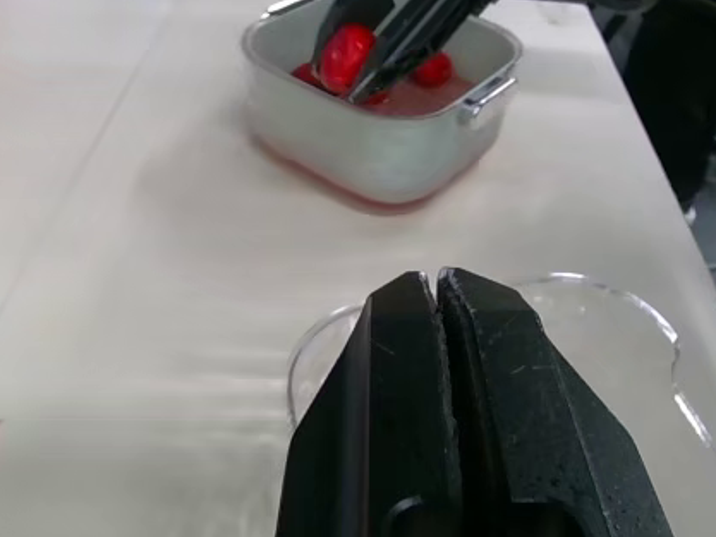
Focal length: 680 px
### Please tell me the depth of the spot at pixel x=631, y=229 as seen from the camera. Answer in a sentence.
The camera is separated from the spot at pixel x=631, y=229 by 0.424 m.

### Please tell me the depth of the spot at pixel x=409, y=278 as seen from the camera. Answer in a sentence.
The camera is separated from the spot at pixel x=409, y=278 by 0.089 m.

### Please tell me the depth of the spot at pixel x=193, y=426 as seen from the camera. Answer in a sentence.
The camera is separated from the spot at pixel x=193, y=426 by 0.301 m.

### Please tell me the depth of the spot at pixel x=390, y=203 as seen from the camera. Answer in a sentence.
The camera is separated from the spot at pixel x=390, y=203 by 0.419 m.

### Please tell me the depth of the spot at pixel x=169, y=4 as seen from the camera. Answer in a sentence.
The camera is separated from the spot at pixel x=169, y=4 by 0.601 m.

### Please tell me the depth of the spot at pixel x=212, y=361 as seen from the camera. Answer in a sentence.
The camera is separated from the spot at pixel x=212, y=361 by 0.327 m.

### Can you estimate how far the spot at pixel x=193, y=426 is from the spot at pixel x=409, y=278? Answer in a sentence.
The spot at pixel x=193, y=426 lies at a distance from the spot at pixel x=409, y=278 of about 0.236 m.

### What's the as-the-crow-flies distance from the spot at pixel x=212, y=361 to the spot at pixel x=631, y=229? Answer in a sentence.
The distance of the spot at pixel x=212, y=361 from the spot at pixel x=631, y=229 is about 0.270 m.

